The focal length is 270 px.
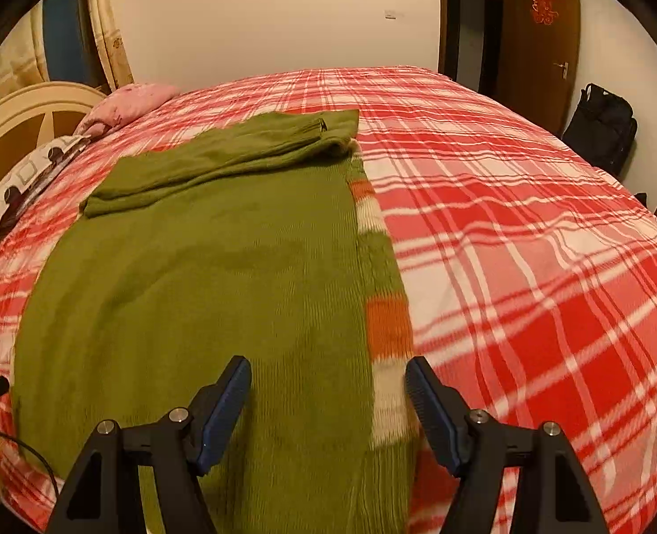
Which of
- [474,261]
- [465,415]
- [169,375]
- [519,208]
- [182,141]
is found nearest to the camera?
[465,415]

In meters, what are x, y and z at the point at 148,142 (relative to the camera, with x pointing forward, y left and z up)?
(0.485, 0.414, 0.299)

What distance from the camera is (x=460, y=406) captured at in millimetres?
76

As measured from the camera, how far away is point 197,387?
0.123 m

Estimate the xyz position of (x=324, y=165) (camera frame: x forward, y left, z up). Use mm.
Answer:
(267, 4, 104)

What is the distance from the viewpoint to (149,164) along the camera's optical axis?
1.168 ft

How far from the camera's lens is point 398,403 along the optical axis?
11.1cm

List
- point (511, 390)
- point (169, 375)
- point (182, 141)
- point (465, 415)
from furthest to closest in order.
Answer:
point (182, 141)
point (169, 375)
point (511, 390)
point (465, 415)

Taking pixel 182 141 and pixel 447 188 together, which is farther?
pixel 182 141

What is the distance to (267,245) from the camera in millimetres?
189

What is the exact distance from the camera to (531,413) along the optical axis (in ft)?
0.294

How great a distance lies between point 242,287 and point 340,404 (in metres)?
0.094

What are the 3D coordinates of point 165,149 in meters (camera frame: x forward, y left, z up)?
(0.435, 0.319, 0.239)

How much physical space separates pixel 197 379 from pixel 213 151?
0.289 m

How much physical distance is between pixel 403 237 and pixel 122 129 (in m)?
1.226

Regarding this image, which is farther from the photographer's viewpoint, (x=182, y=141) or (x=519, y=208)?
(x=182, y=141)

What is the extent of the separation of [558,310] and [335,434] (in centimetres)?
14.5

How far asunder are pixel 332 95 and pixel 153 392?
620 millimetres

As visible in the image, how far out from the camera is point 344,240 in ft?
0.610

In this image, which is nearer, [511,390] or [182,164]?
[511,390]

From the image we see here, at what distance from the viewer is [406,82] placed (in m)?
0.701

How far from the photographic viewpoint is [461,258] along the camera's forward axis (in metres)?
0.167

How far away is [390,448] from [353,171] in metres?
0.233
